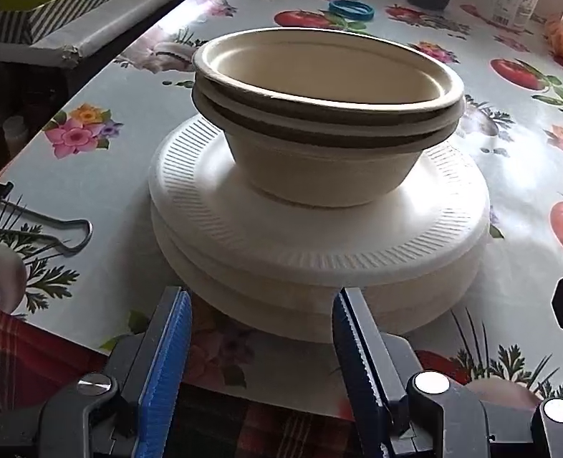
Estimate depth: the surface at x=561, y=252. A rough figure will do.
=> 231 millimeters
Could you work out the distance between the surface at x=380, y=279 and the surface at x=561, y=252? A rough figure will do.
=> 152 millimeters
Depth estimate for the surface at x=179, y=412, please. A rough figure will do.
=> 157 millimeters
